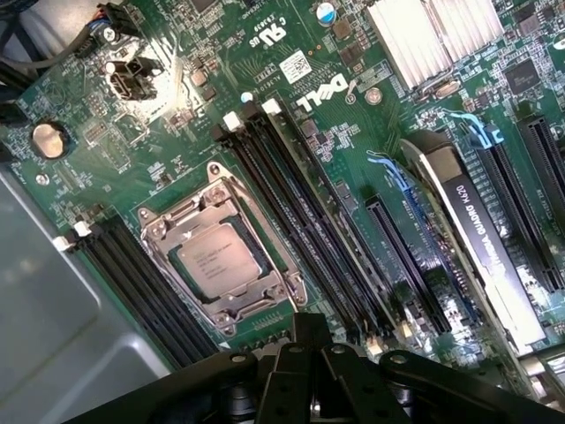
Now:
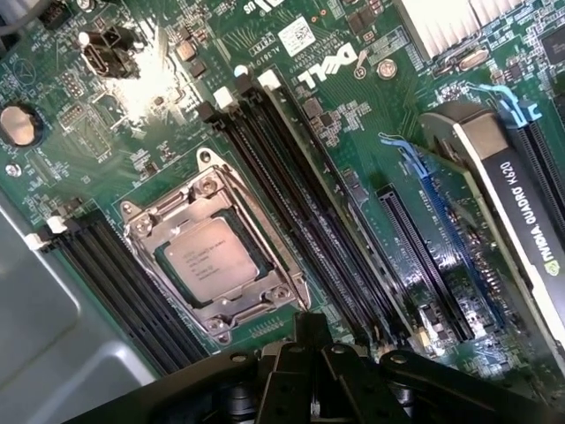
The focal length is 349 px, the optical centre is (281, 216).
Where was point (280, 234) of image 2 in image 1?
[280, 238]
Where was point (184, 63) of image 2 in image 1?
[197, 88]
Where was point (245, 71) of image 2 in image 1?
[251, 98]
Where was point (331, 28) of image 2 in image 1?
[325, 60]
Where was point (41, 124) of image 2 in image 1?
[69, 139]
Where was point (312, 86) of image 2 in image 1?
[308, 109]
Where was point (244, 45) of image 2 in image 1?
[249, 73]
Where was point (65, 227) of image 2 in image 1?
[90, 231]
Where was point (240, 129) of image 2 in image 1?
[246, 146]
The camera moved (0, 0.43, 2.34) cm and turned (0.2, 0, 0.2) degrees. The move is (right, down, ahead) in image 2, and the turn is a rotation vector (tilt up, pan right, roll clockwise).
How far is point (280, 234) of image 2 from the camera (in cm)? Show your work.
In image 1: (280, 238)
Lens distortion: small
Corrected for the turn = (280, 238) rotated by (-0.2, 0, -0.2) degrees = (280, 239)
Parallax in y = 239 - 234 = 5 px, too small to triangulate
Estimated depth ≈ 18.1 cm
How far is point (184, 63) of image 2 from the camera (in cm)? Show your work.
In image 1: (197, 88)
Lens distortion: small
Corrected for the turn = (197, 88) rotated by (-0.2, 0, -0.2) degrees = (197, 90)
Parallax in y = 90 - 63 = 27 px
Pixels from centre = 90 - 216 = -126 px
Depth = (focal length × move down - pixels from centre × move ahead) / parallax = (349 × 0.43 - (-126) × 2.34) / 27 = (150.07 - (-294.84)) / 27 = 444.91 / 27 = 16.5 cm
